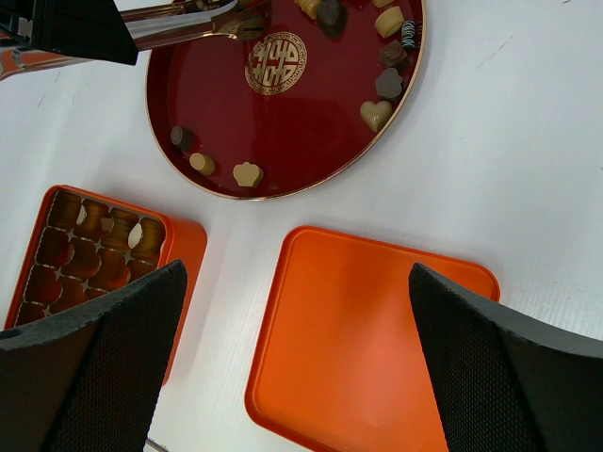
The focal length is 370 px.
Ranked by vertical place in the image, with rank 1 nearest the top edge, which of the cream heart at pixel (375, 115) or the orange lid has the lower-numbered rank?
A: the orange lid
B: the cream heart
B
If rows were numbered upward starting from the bottom edge, which of the cream heart or the orange lid would be in a higher-numbered row?
A: the cream heart
B: the orange lid
A
